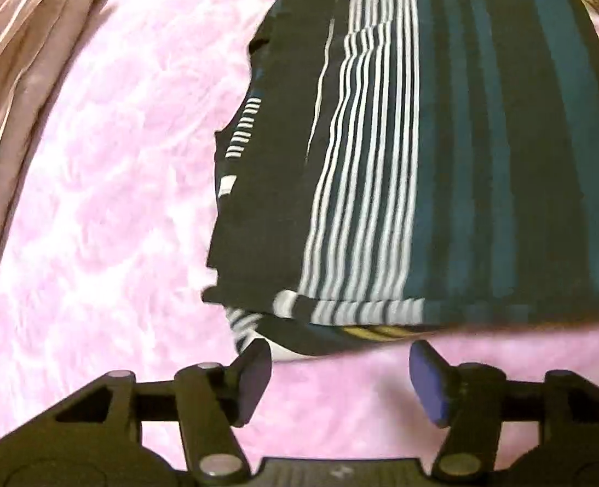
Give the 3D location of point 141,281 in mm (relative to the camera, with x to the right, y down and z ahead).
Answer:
(-141, 33, 348)

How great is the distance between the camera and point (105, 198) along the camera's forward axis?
41.0 cm

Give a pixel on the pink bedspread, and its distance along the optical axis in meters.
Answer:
(123,187), 0.402 meters

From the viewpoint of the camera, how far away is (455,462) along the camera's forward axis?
0.059m

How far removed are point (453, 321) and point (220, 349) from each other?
16.5cm

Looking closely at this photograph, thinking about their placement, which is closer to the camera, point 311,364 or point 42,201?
point 311,364

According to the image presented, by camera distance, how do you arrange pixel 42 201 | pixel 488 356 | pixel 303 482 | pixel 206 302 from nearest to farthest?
pixel 303 482, pixel 488 356, pixel 206 302, pixel 42 201

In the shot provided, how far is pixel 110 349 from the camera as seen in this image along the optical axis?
34.1 centimetres

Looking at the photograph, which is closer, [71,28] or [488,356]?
[488,356]

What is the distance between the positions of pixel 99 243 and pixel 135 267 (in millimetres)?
68

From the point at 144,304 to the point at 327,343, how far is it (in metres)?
0.171

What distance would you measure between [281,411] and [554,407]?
0.219m

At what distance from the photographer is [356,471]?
0.198 ft

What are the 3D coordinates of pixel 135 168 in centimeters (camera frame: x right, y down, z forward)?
(-17.2, -7.8, 40.5)

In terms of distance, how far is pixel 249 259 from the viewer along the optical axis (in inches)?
11.86

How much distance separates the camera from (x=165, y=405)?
92 mm

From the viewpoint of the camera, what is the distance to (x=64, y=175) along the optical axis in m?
0.466

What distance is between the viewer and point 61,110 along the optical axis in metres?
0.532

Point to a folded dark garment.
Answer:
(435, 132)
